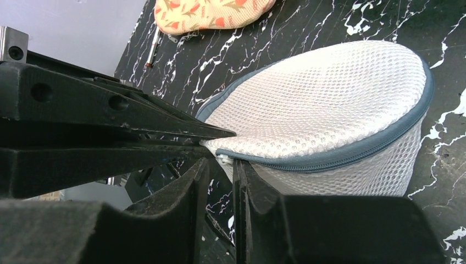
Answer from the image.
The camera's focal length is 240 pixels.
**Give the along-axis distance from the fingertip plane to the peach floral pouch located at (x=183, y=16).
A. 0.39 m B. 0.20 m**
A.

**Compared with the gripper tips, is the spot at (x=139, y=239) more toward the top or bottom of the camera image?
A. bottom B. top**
A.

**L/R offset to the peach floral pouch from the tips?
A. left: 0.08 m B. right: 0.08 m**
A.

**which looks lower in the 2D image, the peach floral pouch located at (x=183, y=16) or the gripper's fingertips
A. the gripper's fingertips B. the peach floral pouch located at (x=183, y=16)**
A.

